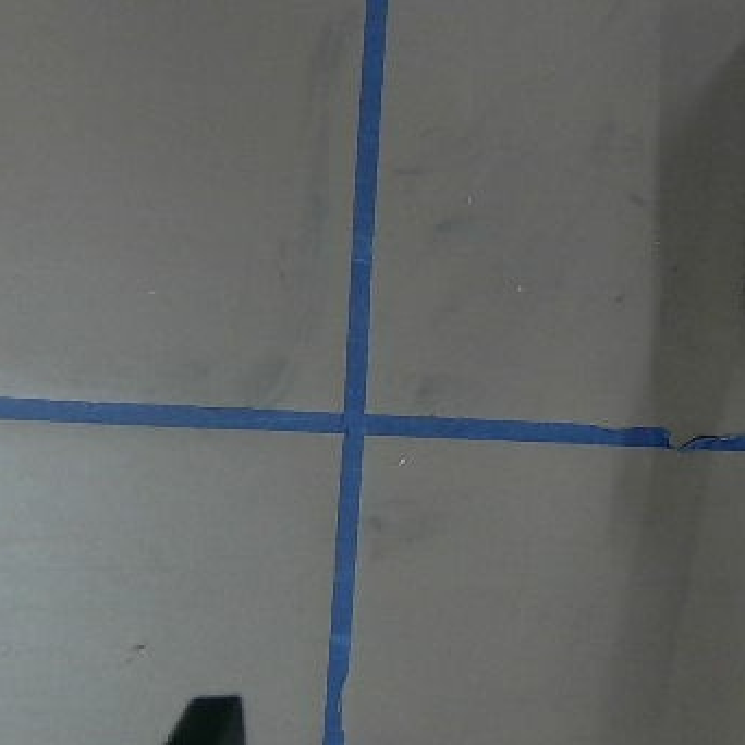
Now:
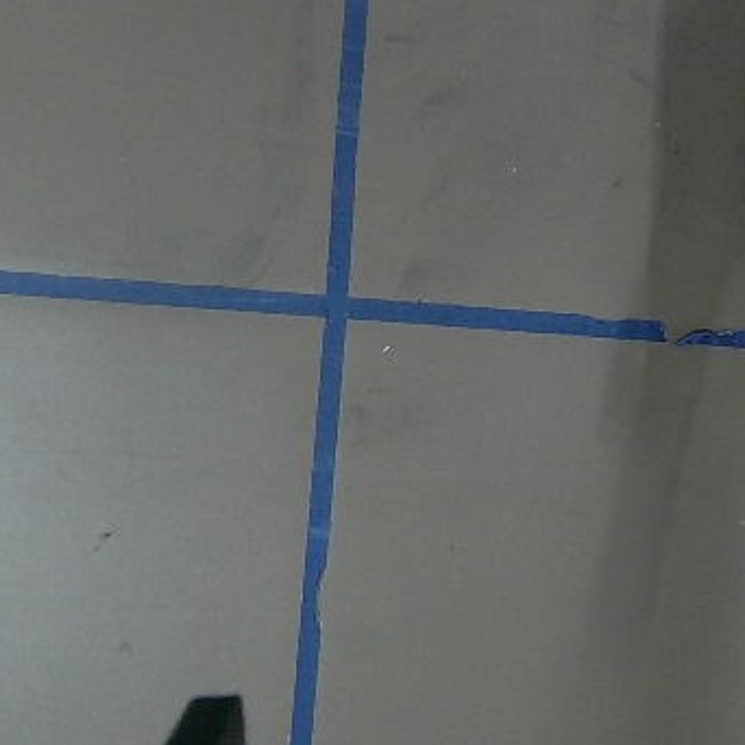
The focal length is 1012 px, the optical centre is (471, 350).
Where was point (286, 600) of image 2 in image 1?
[310, 706]
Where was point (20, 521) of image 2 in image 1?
[57, 636]
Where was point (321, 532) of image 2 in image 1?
[343, 640]
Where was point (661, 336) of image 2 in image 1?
[665, 442]
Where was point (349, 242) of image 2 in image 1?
[365, 363]
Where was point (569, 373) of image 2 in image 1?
[578, 481]
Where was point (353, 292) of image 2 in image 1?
[370, 410]
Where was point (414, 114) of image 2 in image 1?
[425, 241]
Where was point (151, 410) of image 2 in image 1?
[180, 527]
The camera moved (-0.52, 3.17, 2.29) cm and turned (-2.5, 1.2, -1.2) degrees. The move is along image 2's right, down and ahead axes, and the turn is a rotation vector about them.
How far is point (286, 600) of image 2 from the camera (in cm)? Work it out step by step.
Same point in image 1: (310, 706)
Lens distortion: small
Corrected for the turn = (310, 706) rotated by (2.5, -1.2, 1.2) degrees = (284, 655)
Disparity in y = 655 - 600 = 55 px
Pixels from centre = 655 - 350 = 305 px
Depth = (focal length * move down - pixels from centre * move ahead) / disparity = (1012 * 3.17 - 305 * 2.29) / 55 = (3208.04 - 698.45) / 55 = 2509.59 / 55 = 45.6 cm
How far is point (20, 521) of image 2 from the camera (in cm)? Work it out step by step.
Same point in image 1: (57, 636)
Lens distortion: small
Corrected for the turn = (57, 636) rotated by (2.5, -1.2, 1.2) degrees = (31, 582)
Disparity in y = 582 - 521 = 61 px
Pixels from centre = 582 - 350 = 232 px
Depth = (focal length * move down - pixels from centre * move ahead) / disparity = (1012 * 3.17 - 232 * 2.29) / 61 = (3208.04 - 531.28) / 61 = 2676.76 / 61 = 43.9 cm
